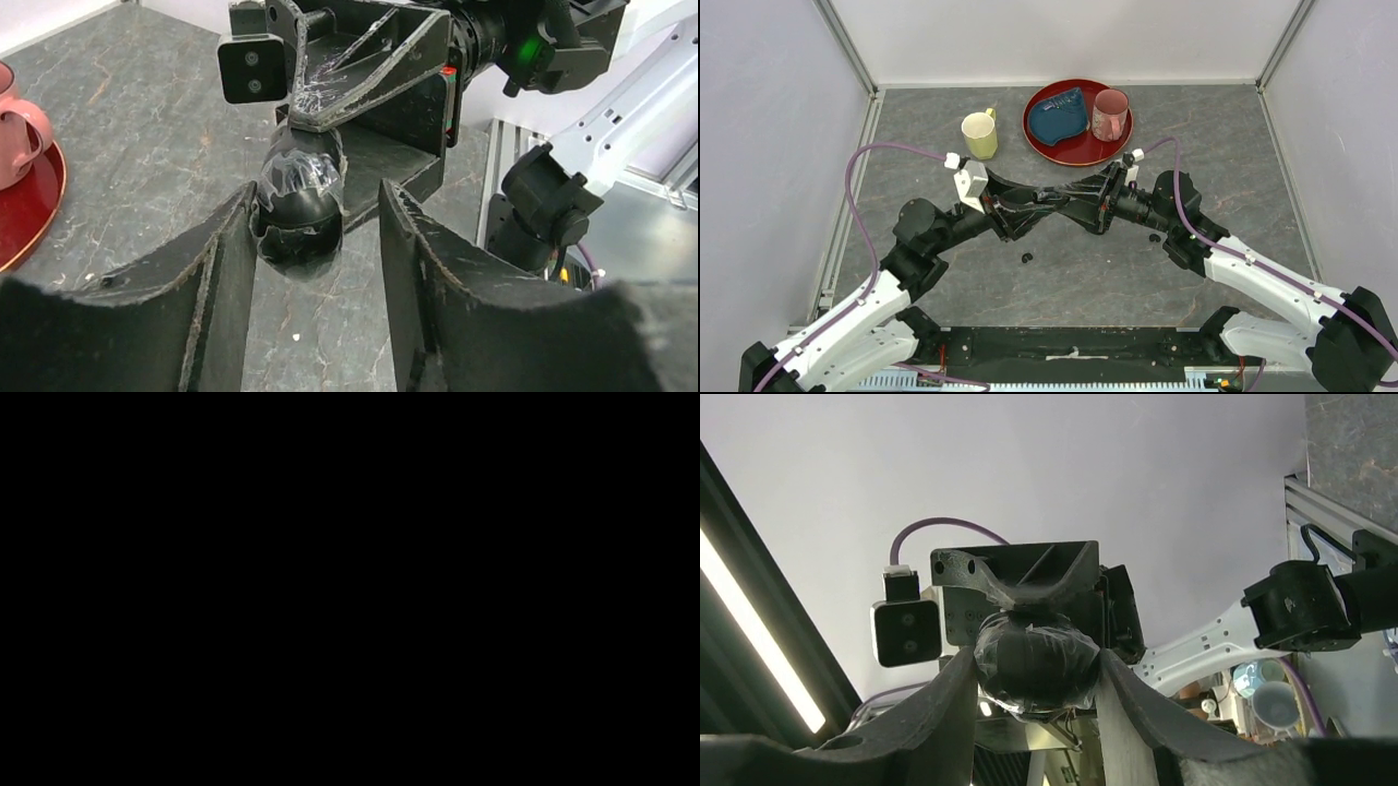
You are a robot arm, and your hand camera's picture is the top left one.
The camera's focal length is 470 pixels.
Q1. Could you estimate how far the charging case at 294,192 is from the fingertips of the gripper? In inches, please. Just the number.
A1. 1.0

